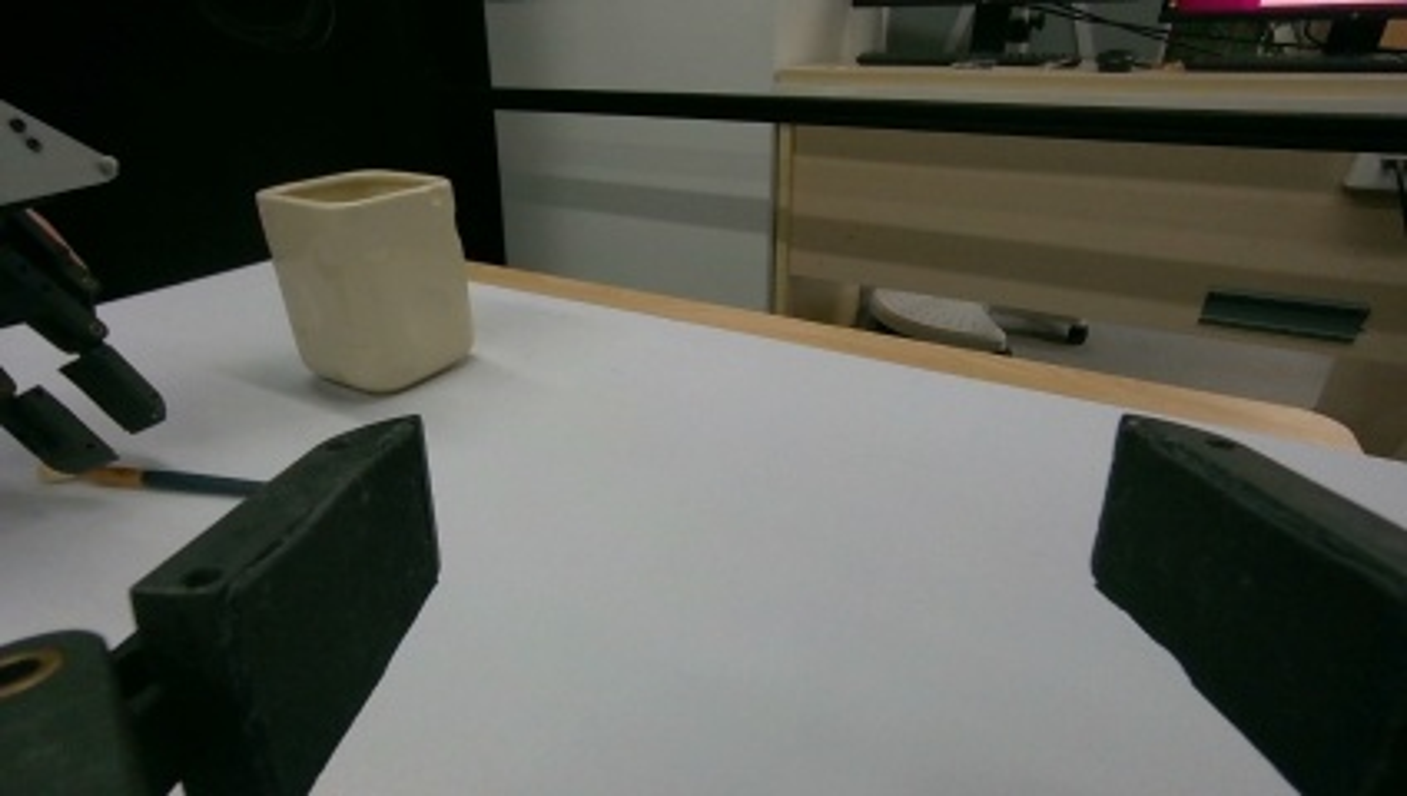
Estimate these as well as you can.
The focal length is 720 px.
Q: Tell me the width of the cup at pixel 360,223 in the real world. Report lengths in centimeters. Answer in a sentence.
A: From the image, the width of the cup at pixel 360,223 is estimated at 9.6 cm.
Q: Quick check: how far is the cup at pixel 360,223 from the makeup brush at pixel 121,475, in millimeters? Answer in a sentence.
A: In the real scene, the cup at pixel 360,223 and the makeup brush at pixel 121,475 are separated by 155 mm, point to point.
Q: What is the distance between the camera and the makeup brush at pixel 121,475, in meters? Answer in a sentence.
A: Seen from the camera, the makeup brush at pixel 121,475 lies at a depth of 0.320 m.
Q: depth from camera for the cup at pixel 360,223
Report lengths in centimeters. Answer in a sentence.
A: Looking through the camera, the cup at pixel 360,223 is about 35.3 cm away.
